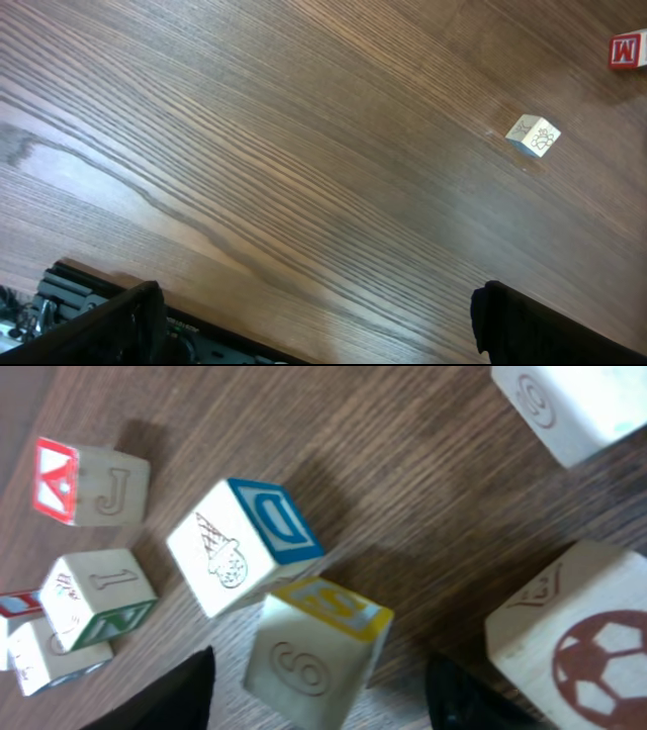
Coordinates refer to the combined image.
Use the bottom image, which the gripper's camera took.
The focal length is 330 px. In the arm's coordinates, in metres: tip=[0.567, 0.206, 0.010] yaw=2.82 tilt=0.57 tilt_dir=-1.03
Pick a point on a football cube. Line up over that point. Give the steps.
Football cube: at (576, 639)
Going straight down, the gripper lands at: (319, 667)
Error right in the picture ≈ 0.057 m
Error up in the picture ≈ 0.022 m
Picture right, in the arm's axes = (cos(yaw), sin(yaw)) = (cos(2.82), sin(2.82)) = (-0.949, 0.316)
Picture up, in the arm's axes = (-sin(yaw), cos(yaw)) = (-0.316, -0.949)
Move = error right · picture right + error up · picture up = 0.057 · (-0.949, 0.316) + 0.022 · (-0.316, -0.949) = (-0.061, -0.003) m
Goal = tip + move = (0.567, 0.206) + (-0.061, -0.003) = (0.506, 0.203) m
Distance to move = √((-0.061)² + (-0.003)²) = 0.061 m
Lined up to begin with (within 0.02 m)? 0.061 ≥ 0.02, so no
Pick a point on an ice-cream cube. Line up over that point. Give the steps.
Ice-cream cube: at (243, 543)
Going straight down, the gripper lands at: (319, 667)
Error right in the picture ≈ -0.017 m
Error up in the picture ≈ 0.036 m
Picture right, in the arm's axes = (cos(yaw), sin(yaw)) = (cos(2.82), sin(2.82)) = (-0.949, 0.316)
Picture up, in the arm's axes = (-sin(yaw), cos(yaw)) = (-0.316, -0.949)
Move = error right · picture right + error up · picture up = -0.017 · (-0.949, 0.316) + 0.036 · (-0.316, -0.949) = (0.005, -0.040) m
Goal = tip + move = (0.567, 0.206) + (0.005, -0.040) = (0.572, 0.166) m
Distance to move = √(0.005² + (-0.040)²) = 0.040 m
Lined up to begin with (within 0.02 m)? 0.040 ≥ 0.02, so no
